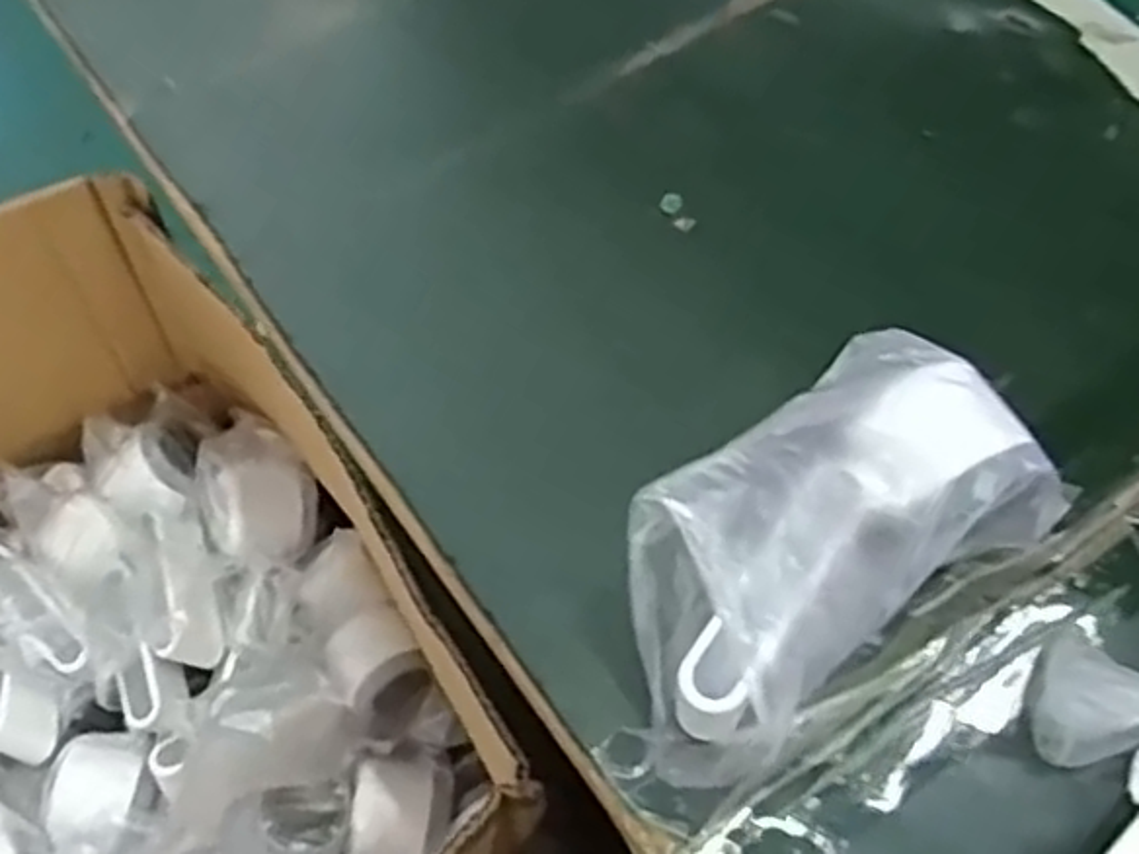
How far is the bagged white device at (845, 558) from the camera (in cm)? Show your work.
Opposite edges: (648, 761), (1036, 440)
True span ≈ 17.2 cm
Apparent span = √((1036 − 648)² + (761 − 440)²) = 504 px
Focal length ≈ 1160 px
Depth = focal length × true span ÷ apparent span = 1160 × 17.2 ÷ 504 = 39.6 cm
